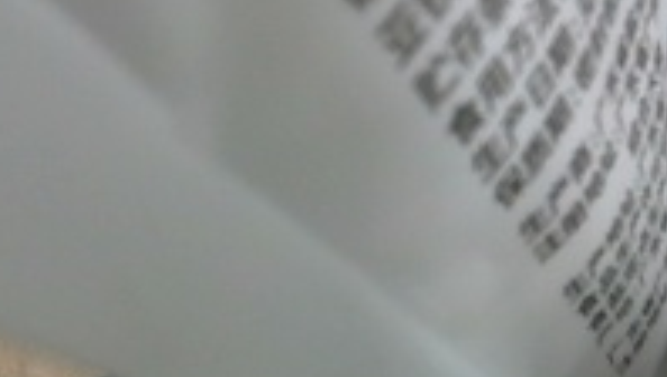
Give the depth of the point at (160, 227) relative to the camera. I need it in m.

Close to 0.046 meters.

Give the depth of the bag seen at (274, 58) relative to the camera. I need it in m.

Close to 0.045 meters.

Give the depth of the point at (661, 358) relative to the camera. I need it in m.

Close to 0.079 meters.

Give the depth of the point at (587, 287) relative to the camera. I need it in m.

Close to 0.068 meters.

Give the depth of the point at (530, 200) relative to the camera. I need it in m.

Close to 0.059 meters.

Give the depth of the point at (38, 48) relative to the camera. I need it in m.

Close to 0.041 meters.

